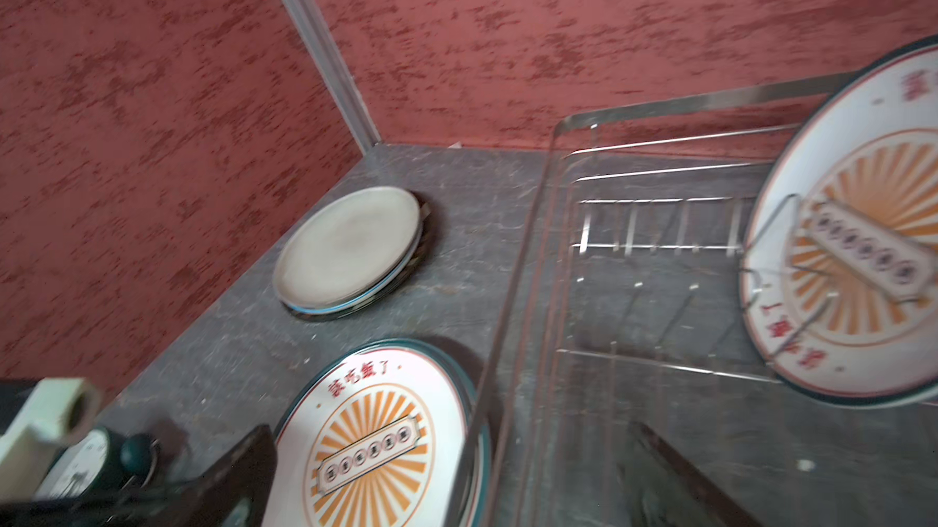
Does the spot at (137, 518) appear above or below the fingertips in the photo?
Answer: Below
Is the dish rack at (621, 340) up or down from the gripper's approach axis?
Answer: down
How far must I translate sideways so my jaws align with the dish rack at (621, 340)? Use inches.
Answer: right 6.0
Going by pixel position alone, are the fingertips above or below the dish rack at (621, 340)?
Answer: Below
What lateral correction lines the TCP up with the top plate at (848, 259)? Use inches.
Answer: right 9.2
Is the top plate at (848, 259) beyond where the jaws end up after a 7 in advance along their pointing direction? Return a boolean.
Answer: False
